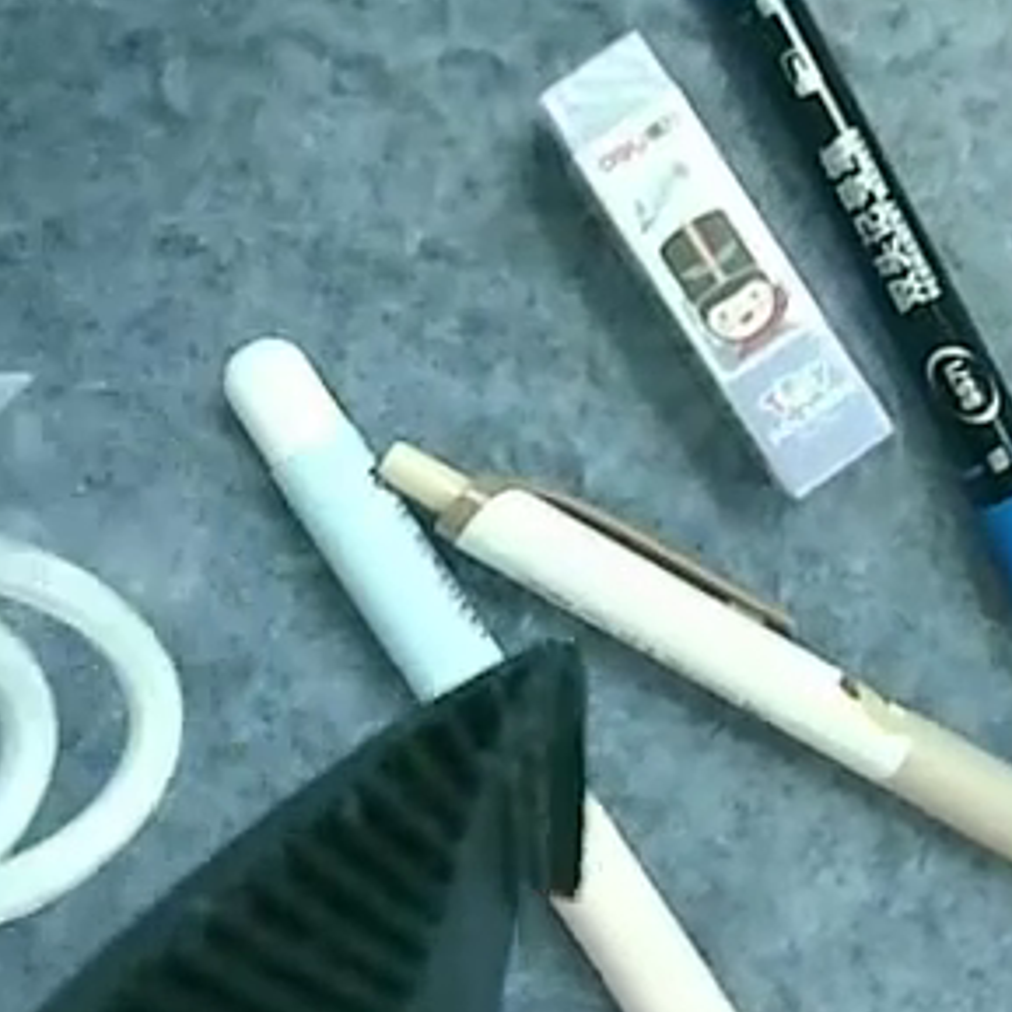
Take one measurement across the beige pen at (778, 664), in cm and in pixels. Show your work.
True size ≈ 1.1 cm
Edges: (751, 713), (794, 637)
Size in pixels = √((794 - 751)² + (713 - 637)²) = 87 px
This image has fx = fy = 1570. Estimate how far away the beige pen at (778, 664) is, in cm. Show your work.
Depth = focal length · true size / size in pixels = 1570 · 1.1 / 87 = 19.9 cm
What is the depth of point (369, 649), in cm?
21.1
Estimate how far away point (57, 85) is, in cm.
20.5
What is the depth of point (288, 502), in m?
0.204
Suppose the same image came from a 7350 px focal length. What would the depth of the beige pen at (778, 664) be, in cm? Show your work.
Depth = focal length · true size / size in pixels = 7350 · 1.1 / 87 = 92.9 cm
